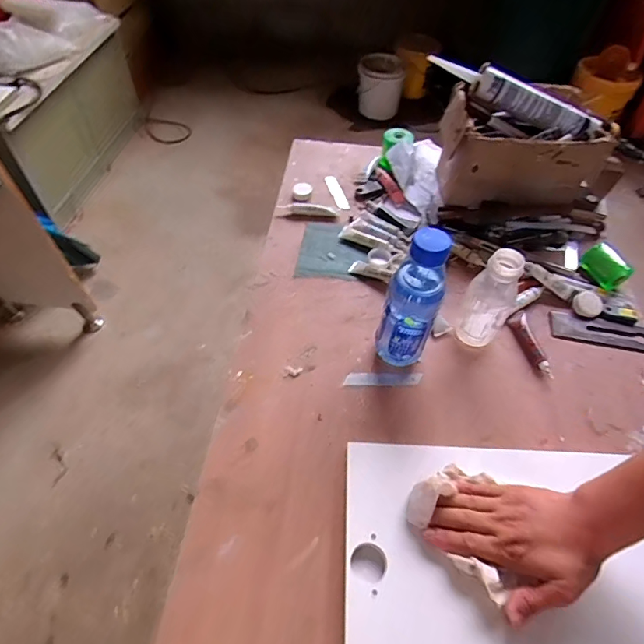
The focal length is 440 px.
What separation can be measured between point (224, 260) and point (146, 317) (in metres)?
0.37

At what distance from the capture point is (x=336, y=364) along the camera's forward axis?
0.57 metres

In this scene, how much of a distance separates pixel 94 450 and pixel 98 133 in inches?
53.59

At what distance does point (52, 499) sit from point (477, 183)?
1210 millimetres

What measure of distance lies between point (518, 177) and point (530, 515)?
551mm

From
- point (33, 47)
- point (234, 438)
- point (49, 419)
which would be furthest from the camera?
point (33, 47)

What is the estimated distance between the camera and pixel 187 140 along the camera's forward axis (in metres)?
2.20

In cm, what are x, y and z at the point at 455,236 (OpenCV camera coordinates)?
(22.8, -14.7, 73.5)

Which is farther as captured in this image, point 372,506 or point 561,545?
point 372,506

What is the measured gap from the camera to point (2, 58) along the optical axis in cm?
140.1

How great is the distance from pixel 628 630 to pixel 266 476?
360 millimetres

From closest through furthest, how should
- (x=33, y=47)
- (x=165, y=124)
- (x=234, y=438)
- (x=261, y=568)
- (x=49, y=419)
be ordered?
1. (x=261, y=568)
2. (x=234, y=438)
3. (x=49, y=419)
4. (x=33, y=47)
5. (x=165, y=124)

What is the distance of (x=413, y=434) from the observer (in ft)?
1.70

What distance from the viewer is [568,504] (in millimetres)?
412

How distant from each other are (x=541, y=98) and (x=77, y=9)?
5.795 ft

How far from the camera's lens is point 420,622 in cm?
40.4

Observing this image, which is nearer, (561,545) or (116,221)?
(561,545)

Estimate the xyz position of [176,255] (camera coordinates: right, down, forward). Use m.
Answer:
(-0.524, -0.244, 1.583)

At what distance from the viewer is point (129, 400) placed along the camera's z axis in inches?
51.07

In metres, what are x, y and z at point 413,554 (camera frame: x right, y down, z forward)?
(0.090, 0.226, 0.431)

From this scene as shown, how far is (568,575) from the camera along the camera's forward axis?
384 millimetres

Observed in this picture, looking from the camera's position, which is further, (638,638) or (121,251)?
(121,251)

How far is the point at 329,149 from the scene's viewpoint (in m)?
0.90
